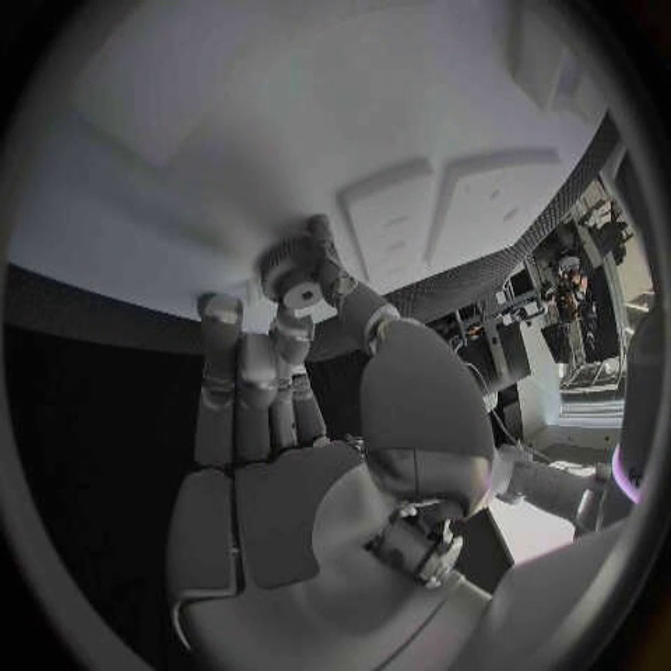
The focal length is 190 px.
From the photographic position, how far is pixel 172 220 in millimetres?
66

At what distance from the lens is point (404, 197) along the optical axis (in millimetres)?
92

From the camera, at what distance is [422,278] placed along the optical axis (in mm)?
228

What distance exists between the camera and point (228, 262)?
0.110m

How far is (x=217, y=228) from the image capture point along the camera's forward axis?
83 millimetres

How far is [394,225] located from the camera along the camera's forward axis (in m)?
0.113

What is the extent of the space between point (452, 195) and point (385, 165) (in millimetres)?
52

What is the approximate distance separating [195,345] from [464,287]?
0.494m

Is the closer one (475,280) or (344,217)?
(344,217)

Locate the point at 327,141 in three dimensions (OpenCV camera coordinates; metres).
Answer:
(-0.001, -0.063, 0.062)

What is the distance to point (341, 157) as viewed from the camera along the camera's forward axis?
0.070m

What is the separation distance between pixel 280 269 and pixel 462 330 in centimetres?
123.6

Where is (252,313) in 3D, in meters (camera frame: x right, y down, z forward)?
(-0.082, -0.018, 0.188)

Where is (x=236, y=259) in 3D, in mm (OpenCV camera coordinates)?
(-61, -40, 110)

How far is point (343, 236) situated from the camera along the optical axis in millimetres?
123

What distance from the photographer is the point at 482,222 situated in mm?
125

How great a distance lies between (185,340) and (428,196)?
0.278 meters

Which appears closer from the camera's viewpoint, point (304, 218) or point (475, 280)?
point (304, 218)

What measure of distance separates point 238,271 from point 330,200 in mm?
76

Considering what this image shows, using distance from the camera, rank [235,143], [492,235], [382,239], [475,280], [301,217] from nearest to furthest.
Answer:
1. [235,143]
2. [301,217]
3. [382,239]
4. [492,235]
5. [475,280]

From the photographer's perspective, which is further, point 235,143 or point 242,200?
point 242,200

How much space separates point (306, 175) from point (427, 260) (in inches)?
5.77

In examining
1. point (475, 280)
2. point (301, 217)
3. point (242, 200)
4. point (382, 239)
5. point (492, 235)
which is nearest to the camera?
point (242, 200)
